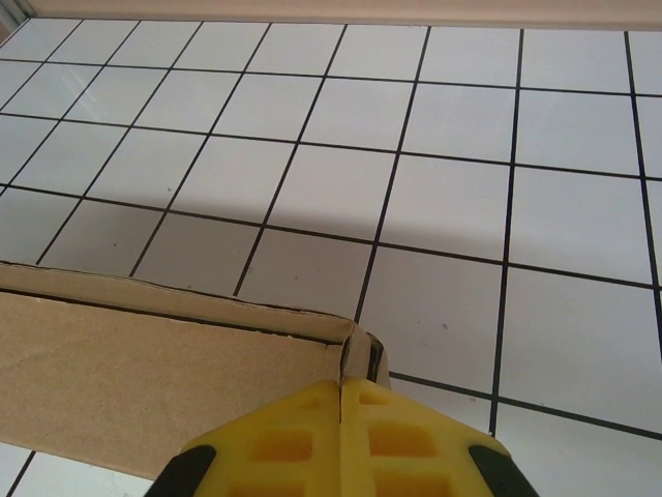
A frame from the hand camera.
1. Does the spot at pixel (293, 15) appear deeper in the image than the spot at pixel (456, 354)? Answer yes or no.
yes
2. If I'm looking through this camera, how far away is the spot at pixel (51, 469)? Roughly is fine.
11 in
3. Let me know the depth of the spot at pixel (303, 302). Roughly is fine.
12 in
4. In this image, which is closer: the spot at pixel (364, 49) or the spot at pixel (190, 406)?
the spot at pixel (190, 406)
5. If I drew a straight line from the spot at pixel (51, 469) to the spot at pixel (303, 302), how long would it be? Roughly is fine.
8 in
